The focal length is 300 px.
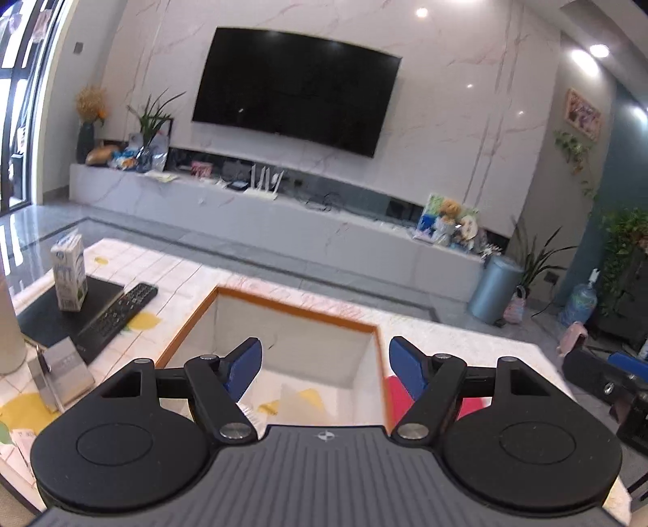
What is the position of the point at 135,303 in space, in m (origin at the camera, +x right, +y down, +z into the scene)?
(-0.304, 0.054, 0.419)

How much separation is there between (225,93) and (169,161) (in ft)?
1.997

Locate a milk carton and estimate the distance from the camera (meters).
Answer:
(69, 273), 0.321 meters

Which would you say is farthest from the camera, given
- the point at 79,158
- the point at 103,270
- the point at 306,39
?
the point at 79,158

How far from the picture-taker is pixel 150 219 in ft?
5.448

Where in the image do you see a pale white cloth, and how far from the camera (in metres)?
(297, 401), 0.304 metres

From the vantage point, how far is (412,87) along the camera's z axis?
1.508 m

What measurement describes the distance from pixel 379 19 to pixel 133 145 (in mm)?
1802

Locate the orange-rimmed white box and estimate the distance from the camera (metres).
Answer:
(291, 309), 0.362 metres

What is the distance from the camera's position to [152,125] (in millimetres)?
1517

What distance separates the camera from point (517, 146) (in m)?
1.582

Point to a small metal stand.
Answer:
(60, 375)

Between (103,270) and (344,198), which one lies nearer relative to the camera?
(103,270)

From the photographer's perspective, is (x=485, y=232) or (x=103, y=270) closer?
(x=103, y=270)

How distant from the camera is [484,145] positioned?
160.9 cm

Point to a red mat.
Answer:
[395, 385]

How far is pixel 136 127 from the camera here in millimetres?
1628

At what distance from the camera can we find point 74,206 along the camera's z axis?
1555 mm

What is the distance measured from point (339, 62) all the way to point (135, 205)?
1507mm

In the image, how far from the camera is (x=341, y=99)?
148.4 centimetres

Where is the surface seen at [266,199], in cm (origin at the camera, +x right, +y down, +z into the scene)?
(-31.7, -38.8, 161.3)

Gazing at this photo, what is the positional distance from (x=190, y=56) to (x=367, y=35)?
3.647ft

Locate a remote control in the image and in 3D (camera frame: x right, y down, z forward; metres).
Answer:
[117, 314], at (-0.316, 0.068, 0.380)
